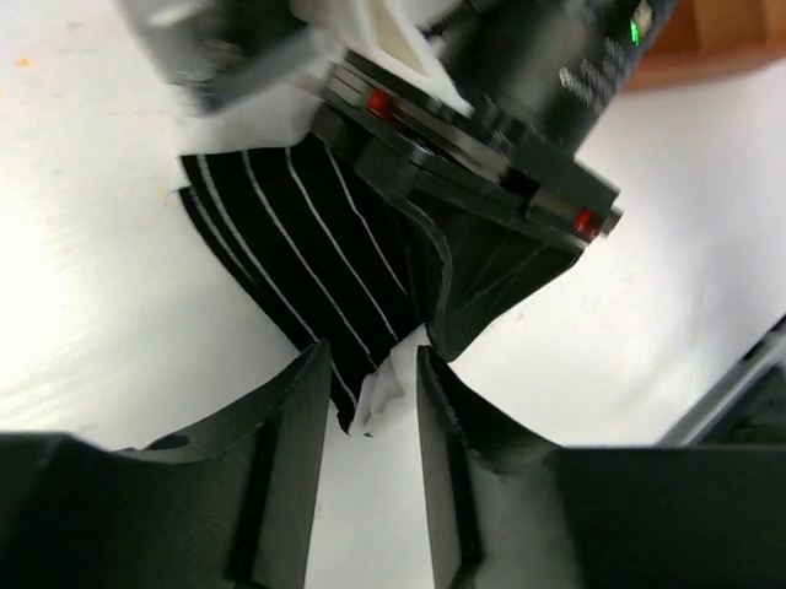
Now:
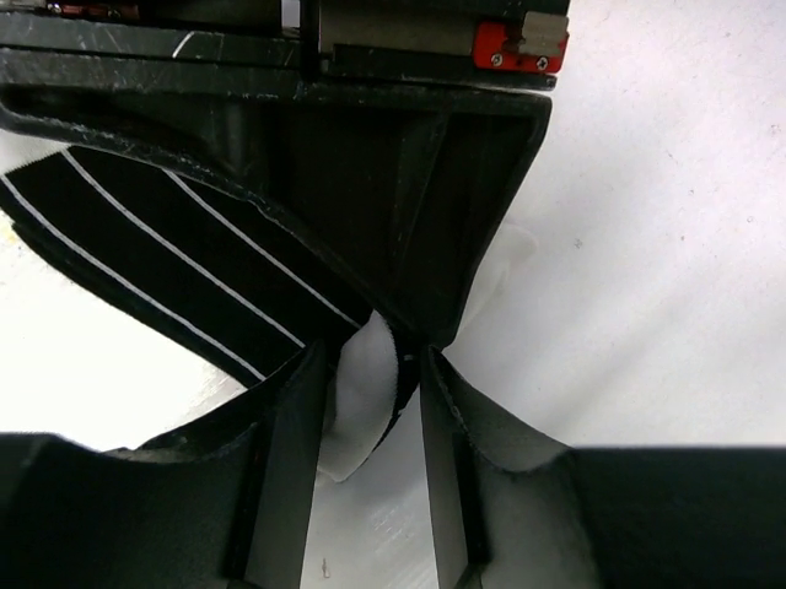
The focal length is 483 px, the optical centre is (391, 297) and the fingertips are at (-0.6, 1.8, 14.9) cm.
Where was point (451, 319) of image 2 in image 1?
[464, 347]
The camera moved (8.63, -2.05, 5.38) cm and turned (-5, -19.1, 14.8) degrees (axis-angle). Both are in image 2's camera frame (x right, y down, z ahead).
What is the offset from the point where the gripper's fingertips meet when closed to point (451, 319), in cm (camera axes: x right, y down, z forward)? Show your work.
Same point in image 1: (464, 347)
Lens distortion: small
Without the rotation = (464, 347) rotated by (5, 19.1, -14.8) degrees = (649, 263)
Disparity in x = 649 - 451 = 198 px
Pixels from centre = 649 - 391 = 258 px
Depth = (focal length * move right - pixels from centre * move ahead) / disparity = (483 * 8.63 - 258 * 5.38) / 198 = (4168.29 - 1388.04) / 198 = 2780.25 / 198 = 14.0 cm
Right of the camera = (x - centre x) * depth / focal length = (451 - 391) * 14.0 / 483 = 1.7 cm
Down from the camera = (y - centre y) * depth / focal length = (319 - 297) * 14.0 / 483 = 0.6 cm
From the fingertips = (right, down, depth) - fingertips = (1.7, 0.6, 14.0) - (-0.6, 1.8, 14.9) = (2.3, -1.2, -0.9) cm
Between the fingers? maybe
